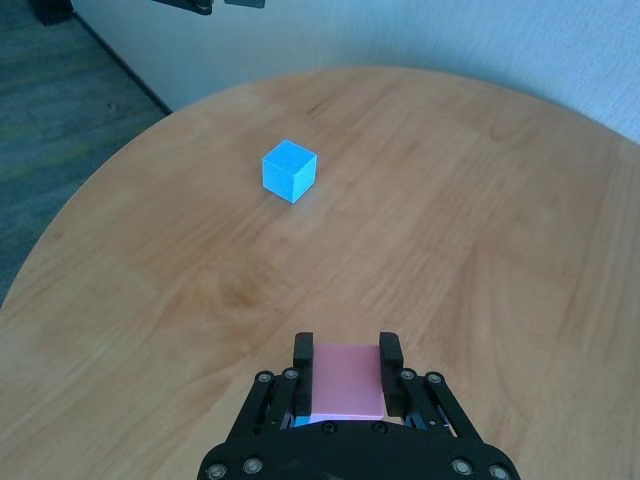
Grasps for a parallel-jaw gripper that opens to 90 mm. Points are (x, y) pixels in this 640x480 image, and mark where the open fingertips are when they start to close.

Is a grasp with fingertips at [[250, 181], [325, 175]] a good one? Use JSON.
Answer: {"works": true}

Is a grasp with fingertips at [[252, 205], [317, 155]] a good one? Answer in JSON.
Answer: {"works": true}

